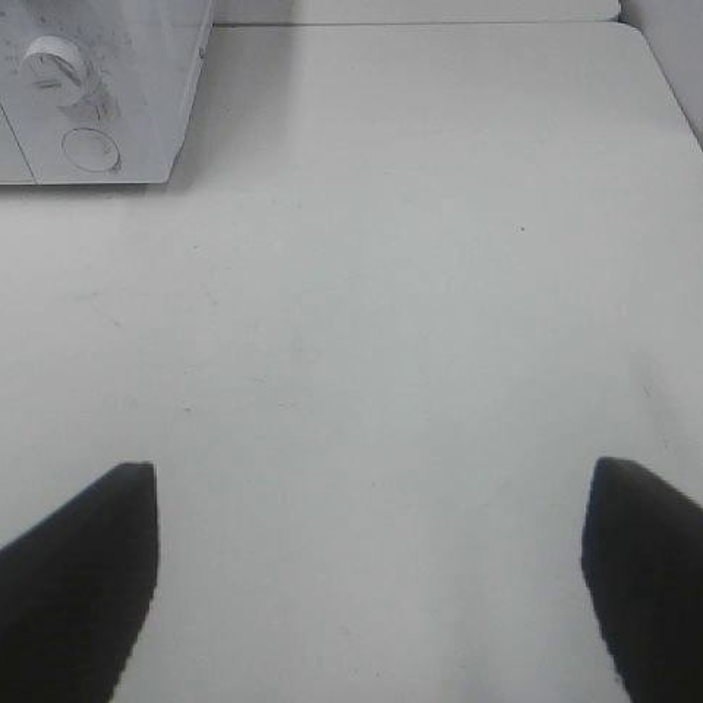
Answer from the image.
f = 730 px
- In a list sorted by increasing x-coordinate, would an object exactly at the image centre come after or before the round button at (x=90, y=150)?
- after
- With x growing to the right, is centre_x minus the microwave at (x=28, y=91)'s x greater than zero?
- yes
